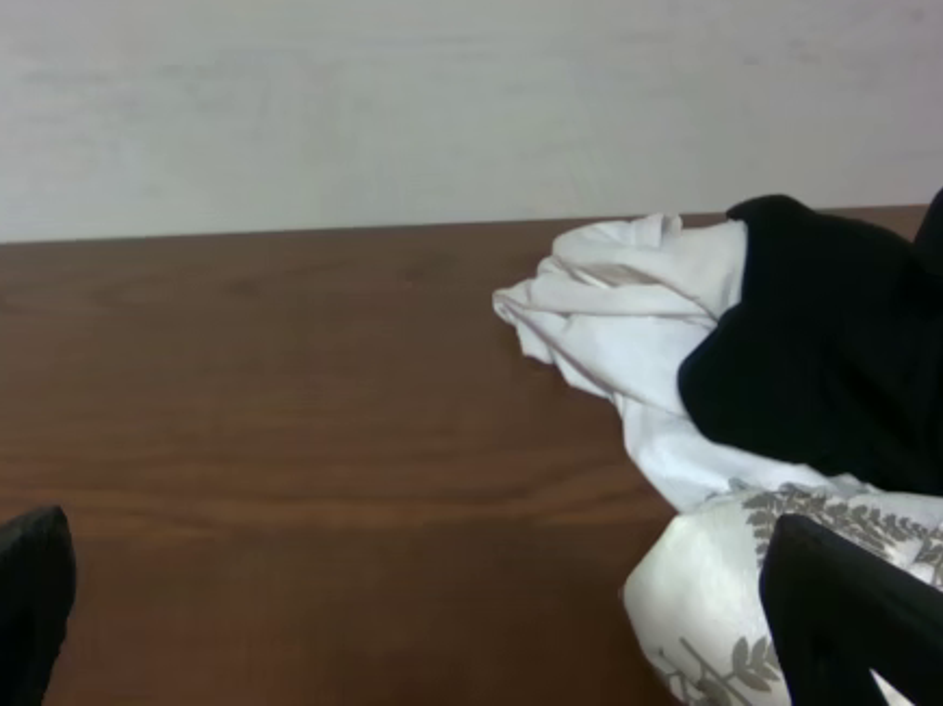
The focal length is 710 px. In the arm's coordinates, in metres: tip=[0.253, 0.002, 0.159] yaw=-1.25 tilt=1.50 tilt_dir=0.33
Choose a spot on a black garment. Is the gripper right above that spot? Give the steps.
Black garment: at (907, 362)
Spot straight below the gripper: below the image
Error right in the image ≈ 0.215 m
Error up in the image ≈ 0.205 m
Image right, in the arm's axes = (cos(yaw), sin(yaw)) = (cos(-1.25), sin(-1.25)) = (0.315, -0.949)
Image up, in the arm's axes = (-sin(yaw), cos(yaw)) = (0.949, 0.315)
Move = error right × image right + error up × image up = 0.215 × (0.315, -0.949) + 0.205 × (0.949, 0.315) = (0.262, -0.139) m
New position = tip + move = (0.253, 0.002) + (0.262, -0.139) = (0.515, -0.137) m
Distance to move = √(0.262² + (-0.139)²) = 0.297 m
Lined up (within 0.02 m)? 0.297 ≥ 0.02, so no
